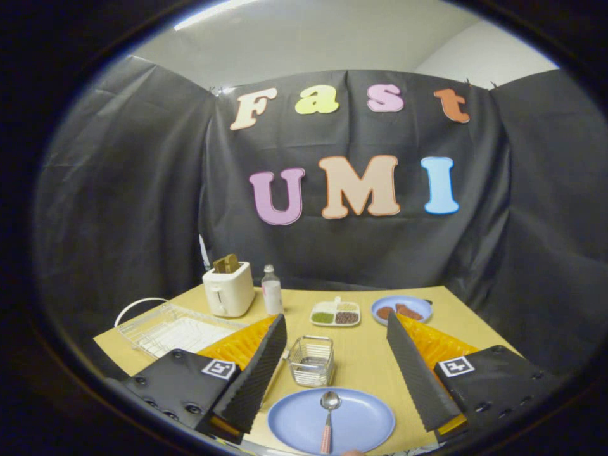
depth to point (327,112) (centimetres) = 94
depth reading for point (462,170) (centimetres) = 75
distance camera to point (484,172) (centimetres) = 67
front-most of point (202,218), point (463,337) = point (463,337)
camera depth of point (343,273) (centimetres) = 92
point (408,136) depth from viewpoint (centimetres) = 82
